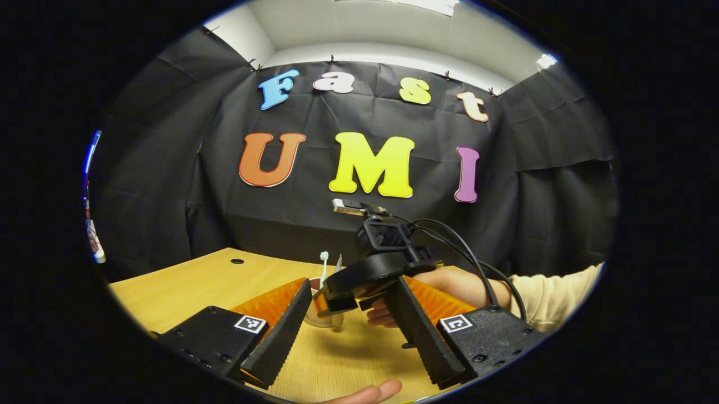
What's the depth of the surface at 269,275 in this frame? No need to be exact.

Looks like 46 centimetres.

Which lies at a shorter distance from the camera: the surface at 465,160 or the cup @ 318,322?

Should be the cup @ 318,322.

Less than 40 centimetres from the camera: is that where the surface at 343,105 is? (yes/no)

no

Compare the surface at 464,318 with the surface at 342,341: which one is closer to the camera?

The surface at 464,318, by the look of it.

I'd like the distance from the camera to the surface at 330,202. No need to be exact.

Close to 68 centimetres.

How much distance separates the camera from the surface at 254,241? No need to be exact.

Approximately 63 centimetres.

